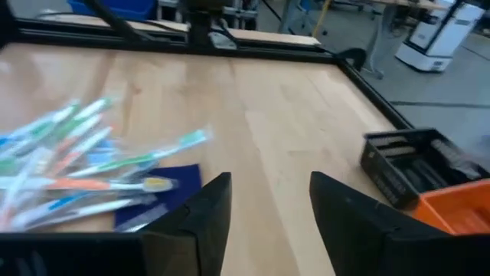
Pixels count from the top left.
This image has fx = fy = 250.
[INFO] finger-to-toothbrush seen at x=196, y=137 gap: 21.1 centimetres
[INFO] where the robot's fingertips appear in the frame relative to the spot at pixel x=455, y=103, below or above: below
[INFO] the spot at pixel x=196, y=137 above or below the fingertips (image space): above
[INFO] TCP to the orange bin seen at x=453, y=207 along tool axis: 18.1 centimetres
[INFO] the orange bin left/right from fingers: right: 26.8 centimetres
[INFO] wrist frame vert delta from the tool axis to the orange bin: down: 14.6 centimetres
